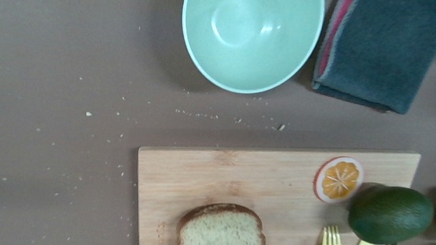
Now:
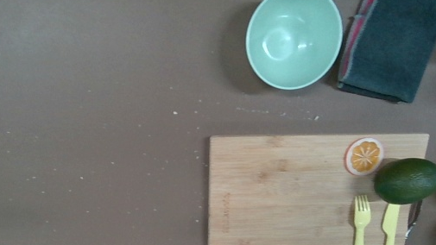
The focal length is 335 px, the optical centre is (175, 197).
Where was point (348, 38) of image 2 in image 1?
[331, 20]
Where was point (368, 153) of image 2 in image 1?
[344, 176]
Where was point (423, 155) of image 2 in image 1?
[410, 180]
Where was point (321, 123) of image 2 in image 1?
[288, 135]
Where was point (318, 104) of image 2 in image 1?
[285, 110]
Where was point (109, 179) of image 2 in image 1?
[2, 200]
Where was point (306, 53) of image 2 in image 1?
[272, 39]
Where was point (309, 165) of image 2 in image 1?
[269, 188]
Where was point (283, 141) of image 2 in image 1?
[237, 158]
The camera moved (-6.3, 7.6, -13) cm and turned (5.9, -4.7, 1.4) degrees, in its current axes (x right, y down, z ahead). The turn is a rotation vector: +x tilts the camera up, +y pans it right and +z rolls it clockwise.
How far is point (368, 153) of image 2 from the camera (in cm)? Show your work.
In image 1: (344, 176)
Lens distortion: small
Corrected for the turn = (344, 176) rotated by (-5.9, 4.7, -1.4) degrees = (380, 206)
Shift in y = 206 - 153 = 53 px
Pixels from centre = 206 - 197 = 9 px
Depth = (focal length * move down - pixels from centre * move ahead) / shift = (335 * 7.6 - 9 * (-13)) / 53 = (2546 - (-117)) / 53 = 2663 / 53 = 50.2 cm
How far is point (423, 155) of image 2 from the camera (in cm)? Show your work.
In image 1: (410, 180)
Lens distortion: small
Corrected for the turn = (410, 180) rotated by (-5.9, 4.7, -1.4) degrees = (453, 208)
Shift in y = 208 - 155 = 53 px
Pixels from centre = 208 - 197 = 11 px
Depth = (focal length * move down - pixels from centre * move ahead) / shift = (335 * 7.6 - 11 * (-13)) / 53 = (2546 - (-143)) / 53 = 2689 / 53 = 50.7 cm
